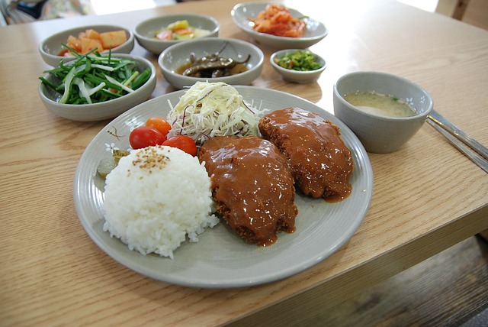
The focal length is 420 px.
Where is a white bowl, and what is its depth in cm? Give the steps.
Location: (101, 107)
Edge pixels: (47, 108), (154, 84)
Apparent size = sqrt((154 - 47)^2 + (108 - 84)^2) = 110 px
Physical size: about 12.8 cm
Distance from the camera = focal length * physical size / apparent size = 420 * 12.8 / 110 = 48.9 cm
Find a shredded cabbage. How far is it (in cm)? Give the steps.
Location: (212, 113)
Edge pixels: (168, 113), (261, 113)
Apparent size = 261 - 168 = 93 px
Physical size: about 10.5 cm
Distance from the camera = focal length * physical size / apparent size = 420 * 10.5 / 93 = 47.4 cm
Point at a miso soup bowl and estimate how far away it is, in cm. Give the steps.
Location: (378, 124)
Edge pixels: (333, 95), (424, 122)
Apparent size = sqrt((424 - 333)^2 + (122 - 95)^2) = 95 px
Physical size: about 10.5 cm
Distance from the camera = focal length * physical size / apparent size = 420 * 10.5 / 95 = 46.4 cm
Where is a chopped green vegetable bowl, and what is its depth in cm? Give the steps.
Location: (97, 86)
Edge pixels: (39, 94), (155, 76)
Apparent size = sqrt((155 - 39)^2 + (94 - 76)^2) = 117 px
Physical size: about 14.5 cm
Distance from the camera = focal length * physical size / apparent size = 420 * 14.5 / 117 = 52.1 cm
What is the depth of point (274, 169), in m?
0.390
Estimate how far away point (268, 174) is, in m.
0.384
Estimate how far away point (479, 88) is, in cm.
58.6
